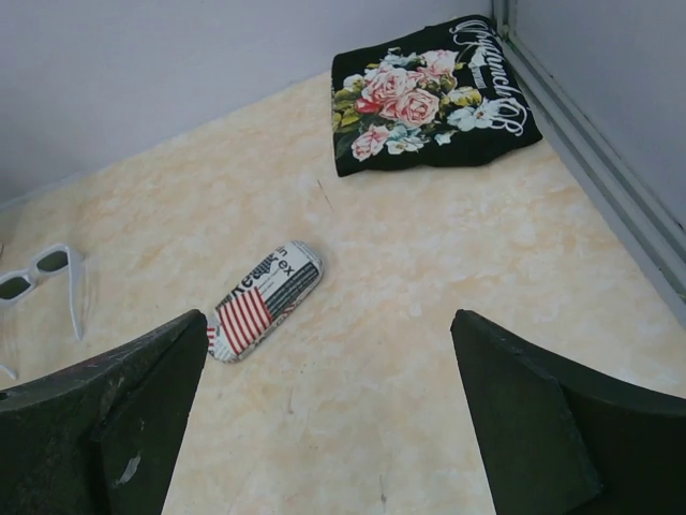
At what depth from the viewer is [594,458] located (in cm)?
7.0

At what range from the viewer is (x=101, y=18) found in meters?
0.578

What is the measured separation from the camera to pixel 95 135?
2.343 ft

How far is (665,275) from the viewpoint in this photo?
14.59 inches

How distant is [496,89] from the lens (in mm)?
522

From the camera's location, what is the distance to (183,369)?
0.414ft

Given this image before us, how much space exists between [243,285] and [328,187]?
7.05 inches

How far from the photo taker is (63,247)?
618mm

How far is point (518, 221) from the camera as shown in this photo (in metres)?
0.444

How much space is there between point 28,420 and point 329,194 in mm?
499

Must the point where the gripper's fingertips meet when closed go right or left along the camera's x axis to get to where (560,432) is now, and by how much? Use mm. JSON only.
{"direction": "right", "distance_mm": 46}

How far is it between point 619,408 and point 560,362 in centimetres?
3.2

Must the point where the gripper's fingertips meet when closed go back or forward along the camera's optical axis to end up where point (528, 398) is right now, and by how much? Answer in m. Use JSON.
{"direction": "back", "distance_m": 0.056}

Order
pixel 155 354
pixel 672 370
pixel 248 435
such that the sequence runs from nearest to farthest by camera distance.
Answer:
pixel 155 354
pixel 672 370
pixel 248 435

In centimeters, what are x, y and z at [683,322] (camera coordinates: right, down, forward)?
(28.6, 5.2, 34.9)

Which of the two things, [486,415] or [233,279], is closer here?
[486,415]

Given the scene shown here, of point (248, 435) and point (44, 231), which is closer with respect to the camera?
point (248, 435)

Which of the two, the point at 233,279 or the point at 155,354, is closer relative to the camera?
the point at 155,354

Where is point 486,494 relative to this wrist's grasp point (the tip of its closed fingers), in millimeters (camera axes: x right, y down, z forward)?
(118, 166, 183)

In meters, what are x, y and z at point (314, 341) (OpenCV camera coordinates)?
(-0.030, 0.086, 0.448)

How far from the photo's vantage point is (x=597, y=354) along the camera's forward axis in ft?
1.171

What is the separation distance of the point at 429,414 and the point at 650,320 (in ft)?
0.680

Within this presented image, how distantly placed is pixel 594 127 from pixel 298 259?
370 mm

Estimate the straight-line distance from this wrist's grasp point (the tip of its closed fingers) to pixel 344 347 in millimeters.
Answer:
293

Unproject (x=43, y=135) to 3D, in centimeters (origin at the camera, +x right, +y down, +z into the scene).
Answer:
(-50.4, -21.1, 69.8)

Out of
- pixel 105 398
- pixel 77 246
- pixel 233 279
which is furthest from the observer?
pixel 77 246

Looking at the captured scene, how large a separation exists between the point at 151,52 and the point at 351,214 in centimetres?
40.5
